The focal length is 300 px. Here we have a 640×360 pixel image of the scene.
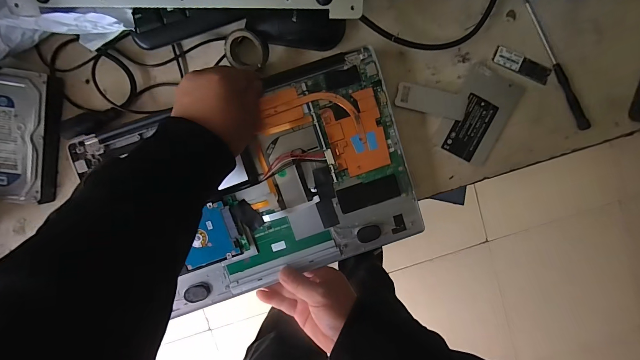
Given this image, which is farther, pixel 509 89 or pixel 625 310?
pixel 625 310

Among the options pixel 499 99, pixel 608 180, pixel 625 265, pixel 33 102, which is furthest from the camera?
pixel 625 265

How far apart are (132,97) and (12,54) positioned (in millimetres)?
119

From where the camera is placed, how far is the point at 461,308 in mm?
1313

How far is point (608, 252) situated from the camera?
1399 millimetres

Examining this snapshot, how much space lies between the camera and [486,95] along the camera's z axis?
1.206 ft

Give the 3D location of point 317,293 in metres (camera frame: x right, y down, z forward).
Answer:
(-0.003, 0.126, 0.333)

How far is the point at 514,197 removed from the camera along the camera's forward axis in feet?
3.973

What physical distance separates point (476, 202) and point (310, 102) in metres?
1.098

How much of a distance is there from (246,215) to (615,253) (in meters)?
1.806

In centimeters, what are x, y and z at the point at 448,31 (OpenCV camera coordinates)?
(15.5, -17.9, 36.1)

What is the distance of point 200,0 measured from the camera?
11.28 inches

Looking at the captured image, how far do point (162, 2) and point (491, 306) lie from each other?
149.1 centimetres

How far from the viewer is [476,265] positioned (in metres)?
1.272

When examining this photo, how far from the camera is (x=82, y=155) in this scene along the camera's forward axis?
328mm

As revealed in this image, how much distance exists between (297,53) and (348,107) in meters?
0.093

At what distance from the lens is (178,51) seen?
0.342 meters

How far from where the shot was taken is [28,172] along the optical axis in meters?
0.323

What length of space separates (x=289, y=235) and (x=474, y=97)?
28.3 cm

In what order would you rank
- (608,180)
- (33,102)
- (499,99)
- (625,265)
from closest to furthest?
(33,102), (499,99), (608,180), (625,265)

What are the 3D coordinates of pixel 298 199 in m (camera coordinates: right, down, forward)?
(-0.025, 0.023, 0.352)

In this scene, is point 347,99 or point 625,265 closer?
point 347,99

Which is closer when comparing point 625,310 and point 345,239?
point 345,239
